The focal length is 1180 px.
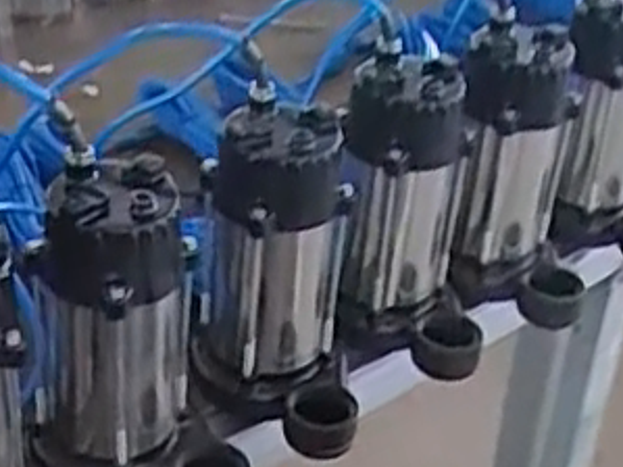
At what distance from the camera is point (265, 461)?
3.150 ft

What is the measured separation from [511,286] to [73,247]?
489 millimetres

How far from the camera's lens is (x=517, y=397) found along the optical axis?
4.584 ft

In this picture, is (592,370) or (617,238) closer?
(617,238)

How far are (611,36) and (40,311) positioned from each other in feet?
1.98

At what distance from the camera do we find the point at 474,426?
143.4 cm

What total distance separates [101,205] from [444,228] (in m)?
0.37

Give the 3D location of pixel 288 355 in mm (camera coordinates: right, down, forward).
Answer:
(-18, 97, 940)

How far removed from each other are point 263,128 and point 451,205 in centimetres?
21.5

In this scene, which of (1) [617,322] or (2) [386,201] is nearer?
(2) [386,201]

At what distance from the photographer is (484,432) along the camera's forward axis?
1437 millimetres

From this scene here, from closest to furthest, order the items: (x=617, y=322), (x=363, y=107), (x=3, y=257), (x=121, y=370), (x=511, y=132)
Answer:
(x=3, y=257), (x=121, y=370), (x=363, y=107), (x=511, y=132), (x=617, y=322)

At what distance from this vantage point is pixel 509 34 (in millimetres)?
1025

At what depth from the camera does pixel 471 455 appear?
145.1cm

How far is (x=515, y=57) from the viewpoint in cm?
101.2

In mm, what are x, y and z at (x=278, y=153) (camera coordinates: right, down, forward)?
(-24, -58, 846)

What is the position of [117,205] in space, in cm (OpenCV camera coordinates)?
(-12.5, -1.8, 75.2)

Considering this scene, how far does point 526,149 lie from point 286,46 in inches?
23.42

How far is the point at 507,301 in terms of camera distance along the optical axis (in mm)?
1113

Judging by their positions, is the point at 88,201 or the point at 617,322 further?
the point at 617,322

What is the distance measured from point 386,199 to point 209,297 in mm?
165

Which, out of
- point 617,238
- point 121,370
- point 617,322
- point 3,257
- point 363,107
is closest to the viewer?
point 3,257

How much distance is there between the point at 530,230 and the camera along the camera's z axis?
1107 mm
